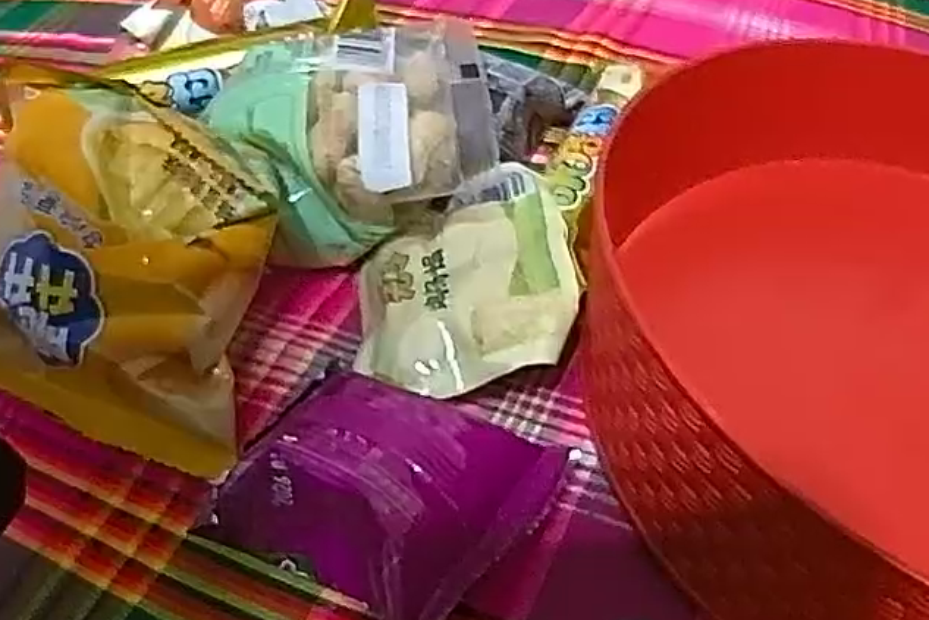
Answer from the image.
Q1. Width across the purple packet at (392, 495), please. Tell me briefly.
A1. 5.3 cm

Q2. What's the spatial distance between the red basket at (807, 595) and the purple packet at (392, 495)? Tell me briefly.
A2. About 7.9 cm.

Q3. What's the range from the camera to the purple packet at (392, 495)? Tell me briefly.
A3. Around 17.1 cm.

